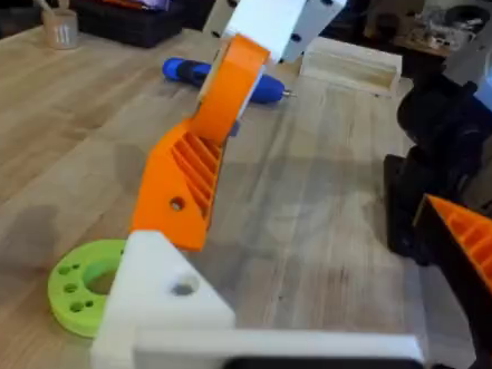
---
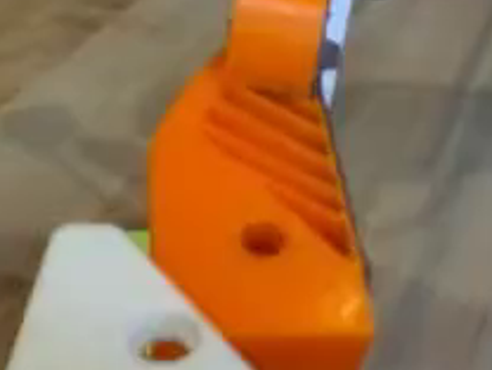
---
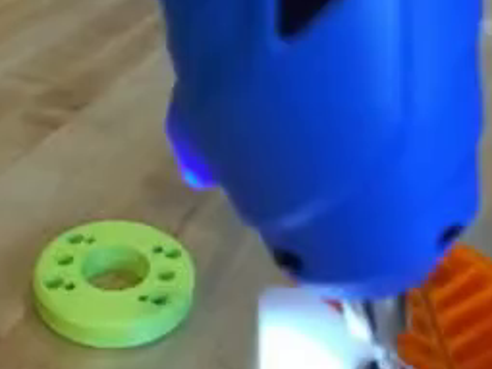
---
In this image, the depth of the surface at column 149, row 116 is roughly 56.5 cm.
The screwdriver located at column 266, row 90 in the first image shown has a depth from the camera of 65.8 cm.
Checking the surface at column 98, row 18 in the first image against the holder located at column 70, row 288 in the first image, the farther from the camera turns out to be the surface at column 98, row 18 in the first image.
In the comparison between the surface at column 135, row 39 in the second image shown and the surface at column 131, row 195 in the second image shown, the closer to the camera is the surface at column 131, row 195 in the second image shown.
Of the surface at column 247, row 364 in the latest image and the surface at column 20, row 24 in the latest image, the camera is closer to the surface at column 247, row 364 in the latest image.
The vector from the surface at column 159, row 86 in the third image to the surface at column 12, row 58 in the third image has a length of 13.7 cm.
